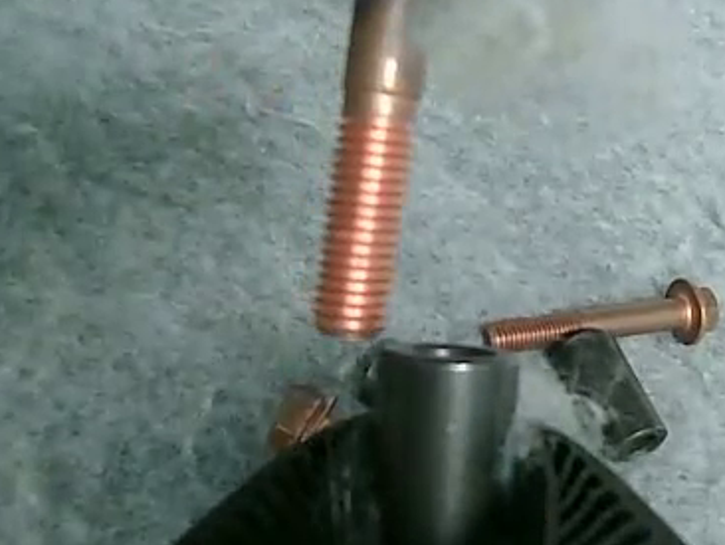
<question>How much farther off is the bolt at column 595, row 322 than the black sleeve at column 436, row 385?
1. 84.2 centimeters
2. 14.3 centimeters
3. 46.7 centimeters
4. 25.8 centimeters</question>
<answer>2.</answer>
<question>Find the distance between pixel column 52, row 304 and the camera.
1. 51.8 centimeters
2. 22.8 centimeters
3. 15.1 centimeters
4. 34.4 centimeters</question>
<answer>2.</answer>
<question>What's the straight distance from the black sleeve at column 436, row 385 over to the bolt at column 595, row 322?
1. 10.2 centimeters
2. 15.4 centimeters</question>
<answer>2.</answer>
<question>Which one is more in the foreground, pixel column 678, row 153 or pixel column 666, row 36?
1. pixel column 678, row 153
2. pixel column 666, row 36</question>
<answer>1.</answer>
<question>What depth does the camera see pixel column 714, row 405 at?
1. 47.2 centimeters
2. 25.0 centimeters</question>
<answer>2.</answer>
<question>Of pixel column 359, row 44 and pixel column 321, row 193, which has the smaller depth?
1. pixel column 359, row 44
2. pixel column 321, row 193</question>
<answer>1.</answer>
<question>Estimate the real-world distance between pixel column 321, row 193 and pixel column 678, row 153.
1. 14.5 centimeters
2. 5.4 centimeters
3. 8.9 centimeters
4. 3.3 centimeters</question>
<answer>1.</answer>
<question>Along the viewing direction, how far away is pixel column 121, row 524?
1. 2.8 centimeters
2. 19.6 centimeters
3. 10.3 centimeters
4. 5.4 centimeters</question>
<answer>2.</answer>
